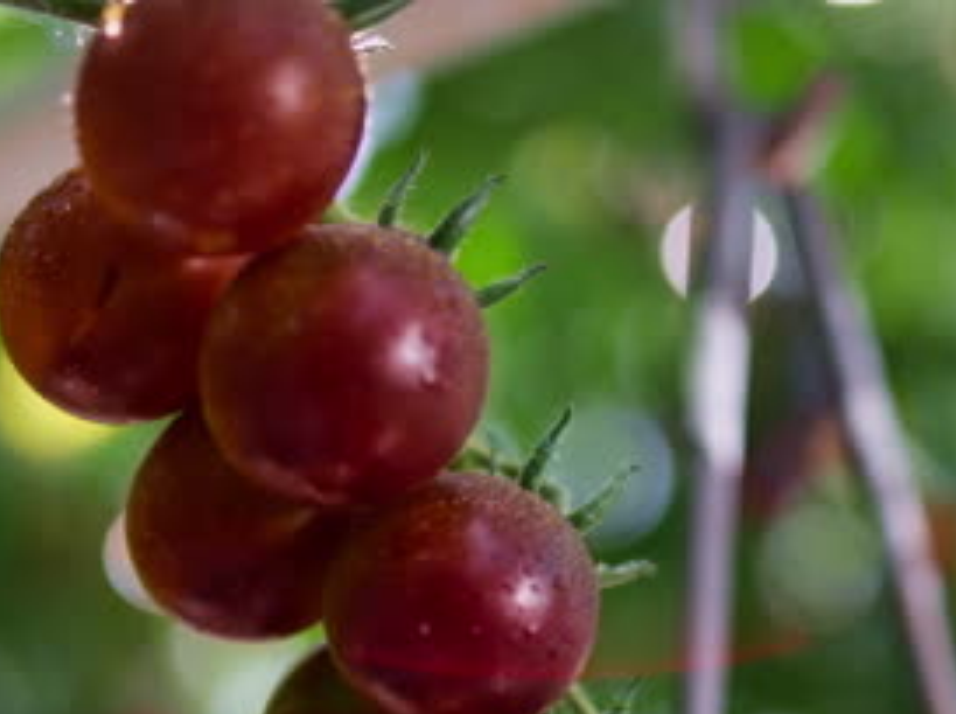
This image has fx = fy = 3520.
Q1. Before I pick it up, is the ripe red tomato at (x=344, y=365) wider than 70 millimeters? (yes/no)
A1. no

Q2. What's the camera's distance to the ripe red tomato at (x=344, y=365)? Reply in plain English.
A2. The distance between the lens and the ripe red tomato at (x=344, y=365) is 348 millimeters.

